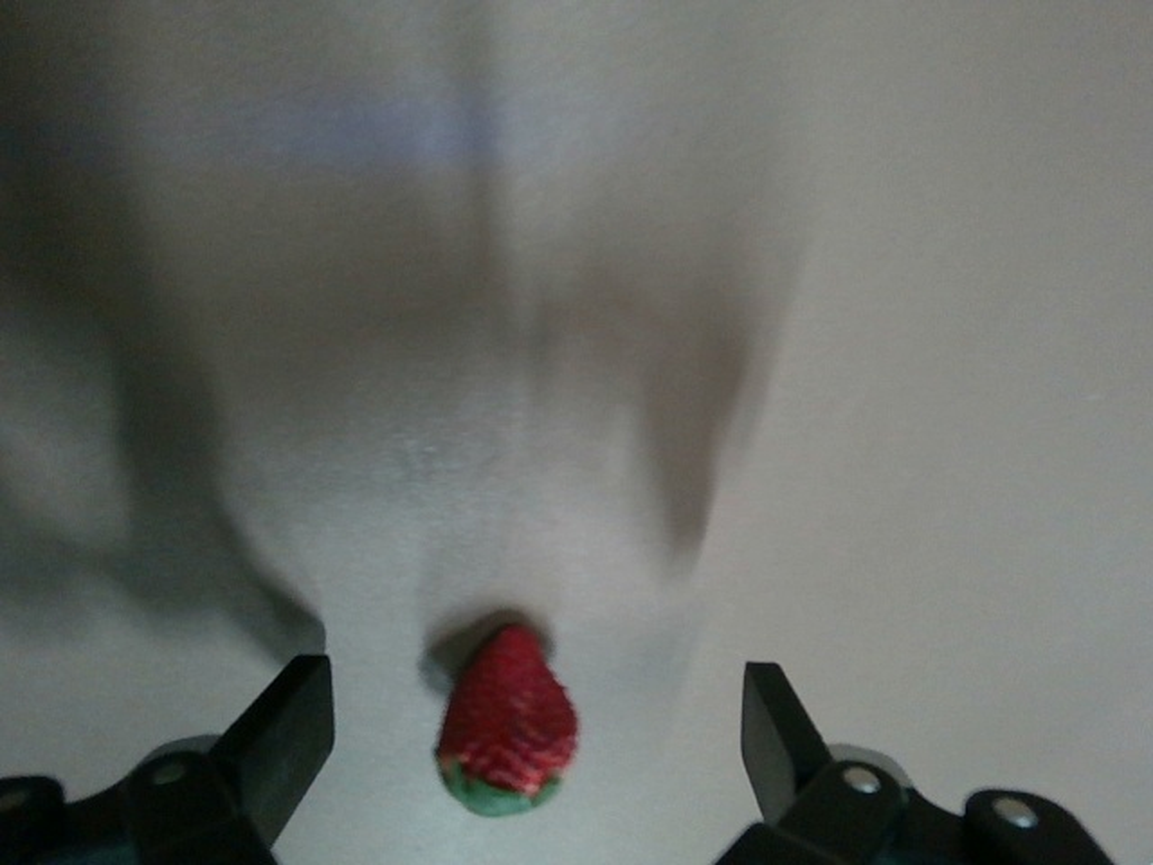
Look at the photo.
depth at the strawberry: 5.7 inches
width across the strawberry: 1.1 inches
